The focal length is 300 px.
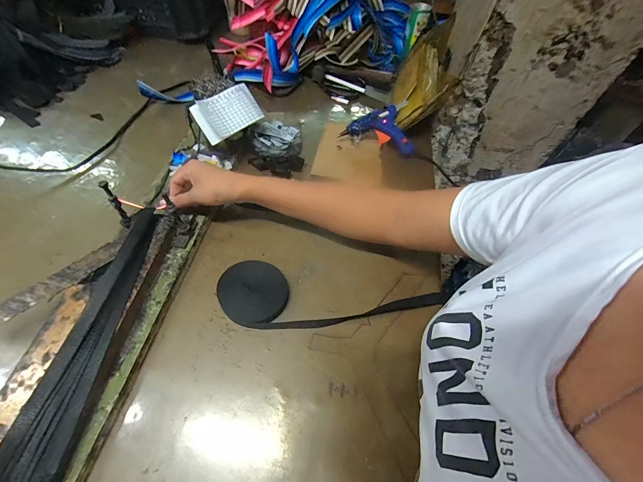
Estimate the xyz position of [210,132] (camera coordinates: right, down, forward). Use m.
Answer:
(-0.172, -0.169, 0.465)

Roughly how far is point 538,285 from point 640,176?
0.295 feet

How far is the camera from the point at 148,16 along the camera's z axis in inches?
30.77

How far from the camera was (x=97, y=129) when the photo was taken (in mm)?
581

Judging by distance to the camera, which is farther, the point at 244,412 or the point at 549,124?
the point at 549,124

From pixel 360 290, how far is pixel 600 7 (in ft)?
1.59

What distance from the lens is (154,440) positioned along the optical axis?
0.30 m

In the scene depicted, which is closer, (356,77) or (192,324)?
(192,324)

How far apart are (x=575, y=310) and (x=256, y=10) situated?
913 mm

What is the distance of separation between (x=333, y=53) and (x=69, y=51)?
60.7 centimetres

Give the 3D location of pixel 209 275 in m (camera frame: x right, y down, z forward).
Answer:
(-0.153, 0.047, 0.411)

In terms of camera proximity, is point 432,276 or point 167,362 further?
point 432,276

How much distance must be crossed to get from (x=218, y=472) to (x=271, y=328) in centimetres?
14.7

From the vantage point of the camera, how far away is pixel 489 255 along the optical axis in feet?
0.93

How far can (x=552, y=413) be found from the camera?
6.52 inches

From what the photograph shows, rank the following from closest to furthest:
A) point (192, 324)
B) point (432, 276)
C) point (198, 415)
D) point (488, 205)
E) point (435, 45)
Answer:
point (488, 205) → point (198, 415) → point (192, 324) → point (432, 276) → point (435, 45)

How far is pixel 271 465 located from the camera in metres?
0.29

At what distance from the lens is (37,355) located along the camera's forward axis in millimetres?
299

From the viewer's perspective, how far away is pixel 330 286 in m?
0.42

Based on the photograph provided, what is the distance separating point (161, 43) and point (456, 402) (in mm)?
1045

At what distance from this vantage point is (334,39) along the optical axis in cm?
74.6

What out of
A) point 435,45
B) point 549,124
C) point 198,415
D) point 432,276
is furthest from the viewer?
point 435,45

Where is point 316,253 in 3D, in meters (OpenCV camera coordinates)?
(-0.007, 0.019, 0.446)
